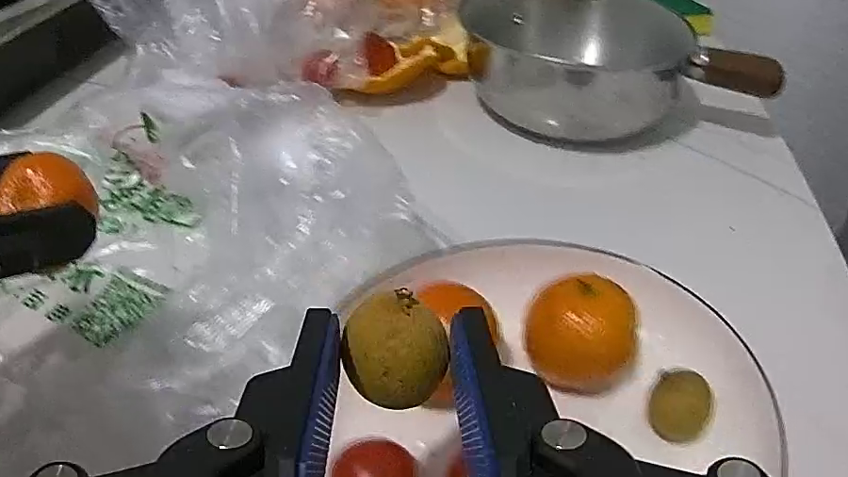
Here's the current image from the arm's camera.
For an observer opposite the camera and looking at it, does the large orange seen at (581, 319) appear to the left of the small yellow-green round fruit seen at (393, 348)?
yes
If this photo were printed across a two-page spread, which page would the large orange seen at (581, 319) be on, right or left?
right
Which of the large orange seen at (581, 319) or the small yellow-green round fruit seen at (393, 348) would a ball rolled straight from the camera at constant speed take longer to hit, if aimed at each in turn?
the large orange
